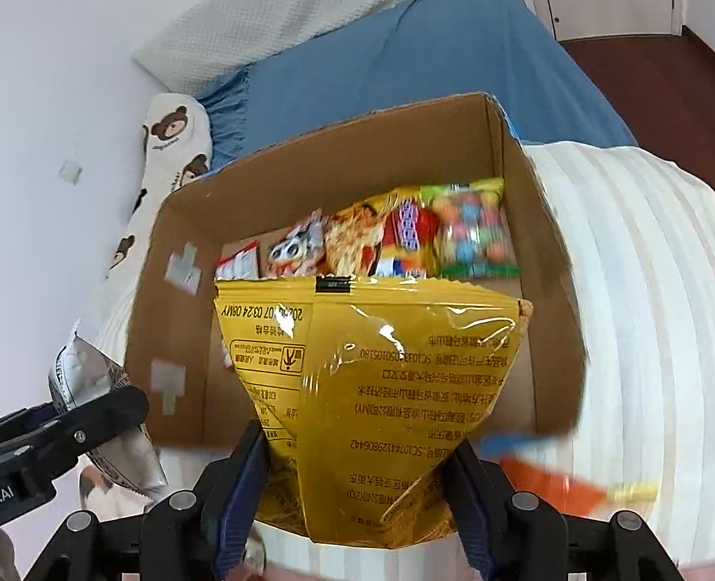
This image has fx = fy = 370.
Estimate depth: the surface at (252, 455). In mm, please.
The camera is 87 millimeters from the surface at (252, 455).

Depth order question: does the surface at (68, 375) come after the surface at (159, 108) going away from the camera?
no

Looking at this photo, what's the depth of the surface at (282, 57)? In mm, please.
Close to 1188 millimeters.

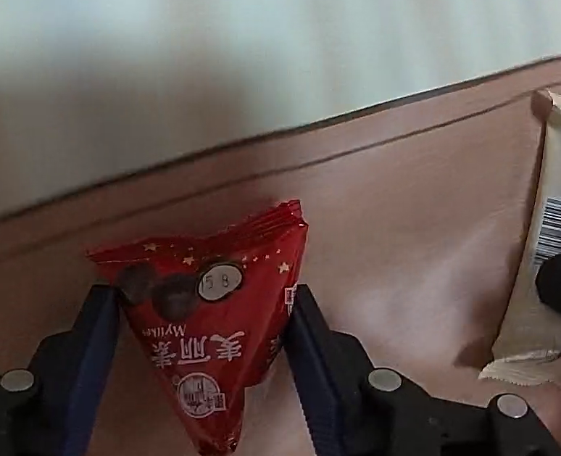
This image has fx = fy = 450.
Estimate depth: the surface at (443, 336). In mm, please.
The camera is 179 millimeters from the surface at (443, 336).

Depth order question: does the surface at (270, 319) come after the surface at (509, 243) going away from the camera?
no

Looking at this photo, what's the depth of the surface at (207, 1)? In mm, please.
Close to 131 millimeters.

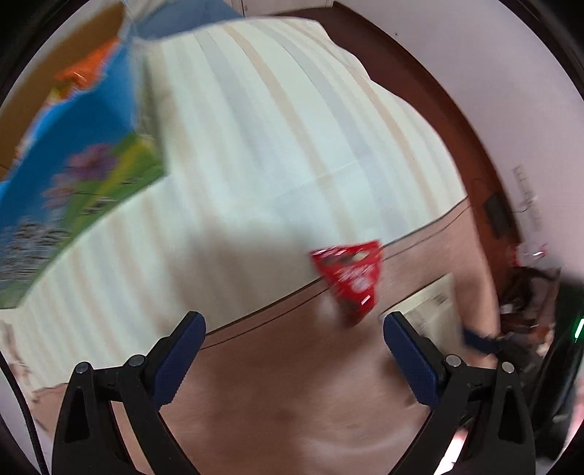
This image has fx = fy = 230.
Estimate depth: the surface at (319, 400). In mm, please.
The camera is 168 millimeters from the surface at (319, 400).

Looking at this photo, what's the depth of the surface at (311, 206)? In mm, please.
Close to 176 millimeters.

